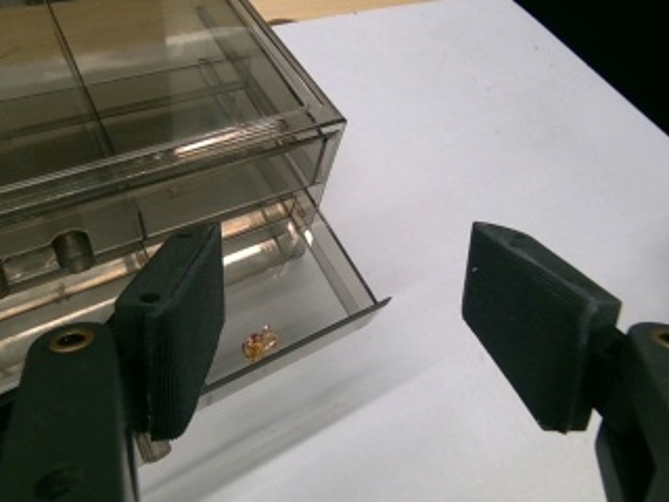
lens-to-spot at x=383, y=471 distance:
0.21m
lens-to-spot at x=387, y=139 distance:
0.32m
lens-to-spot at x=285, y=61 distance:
0.18m
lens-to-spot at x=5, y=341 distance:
0.17m
